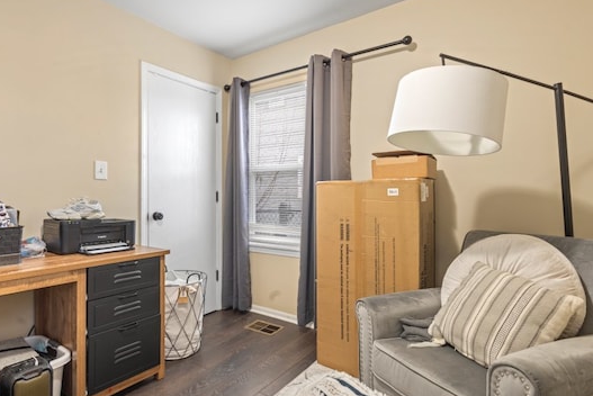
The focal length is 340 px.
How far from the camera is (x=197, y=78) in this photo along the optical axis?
2986 mm

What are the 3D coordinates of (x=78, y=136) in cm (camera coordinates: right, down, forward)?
(-145, -41, 217)

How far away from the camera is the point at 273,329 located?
277 centimetres

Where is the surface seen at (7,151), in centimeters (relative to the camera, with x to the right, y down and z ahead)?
(-165, -27, 184)

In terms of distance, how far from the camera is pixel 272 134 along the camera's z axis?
3.07 metres

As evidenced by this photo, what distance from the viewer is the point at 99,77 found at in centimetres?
227

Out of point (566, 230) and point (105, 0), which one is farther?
point (105, 0)

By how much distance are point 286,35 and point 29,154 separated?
2.10 metres

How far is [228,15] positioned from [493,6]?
1.77 meters

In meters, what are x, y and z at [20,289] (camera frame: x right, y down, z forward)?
(-1.20, 0.40, 1.42)

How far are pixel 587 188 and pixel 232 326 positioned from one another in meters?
2.53

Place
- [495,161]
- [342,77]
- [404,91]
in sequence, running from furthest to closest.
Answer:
[342,77] → [495,161] → [404,91]

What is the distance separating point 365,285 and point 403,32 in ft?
5.82

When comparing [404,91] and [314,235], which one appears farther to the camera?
[314,235]

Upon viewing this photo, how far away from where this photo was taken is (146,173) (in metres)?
2.59

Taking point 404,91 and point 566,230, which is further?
point 566,230

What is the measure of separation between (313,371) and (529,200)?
1634 millimetres

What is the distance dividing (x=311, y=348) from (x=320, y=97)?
6.12 feet

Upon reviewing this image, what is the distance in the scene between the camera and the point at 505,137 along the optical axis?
2.10 meters

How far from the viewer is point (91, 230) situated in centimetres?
186

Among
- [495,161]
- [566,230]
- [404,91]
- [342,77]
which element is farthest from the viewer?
[342,77]

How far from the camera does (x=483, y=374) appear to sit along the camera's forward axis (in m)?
1.31

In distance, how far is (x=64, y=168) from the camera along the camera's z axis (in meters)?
2.10
